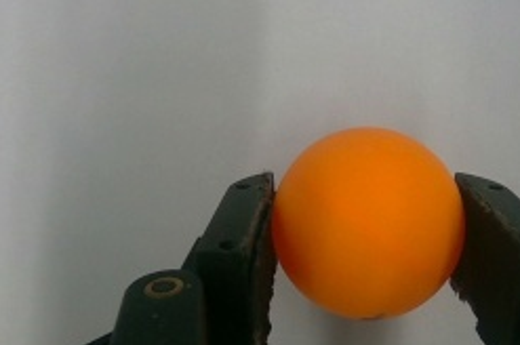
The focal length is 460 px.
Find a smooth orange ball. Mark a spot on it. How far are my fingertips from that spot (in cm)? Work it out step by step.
Where the fingertips would meet: at (363, 211), depth ≈ 11.4 cm
Smooth orange ball: at (369, 209), depth ≈ 7.5 cm
Ahead = object depth - fingertip depth = 7.5 - 11.4 = -3.9 cm
Right of the fingertips ≈ -0.2 cm
Down from the fingertips ≈ -0.3 cm
Distance = sqrt(ahead^2 + right^2 + down^2) = sqrt((-3.9)^2 + (-0.2)^2 + (-0.3)^2) = 3.9 cm
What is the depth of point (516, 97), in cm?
14.0
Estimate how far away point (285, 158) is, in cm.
14.4
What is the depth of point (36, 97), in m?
0.148
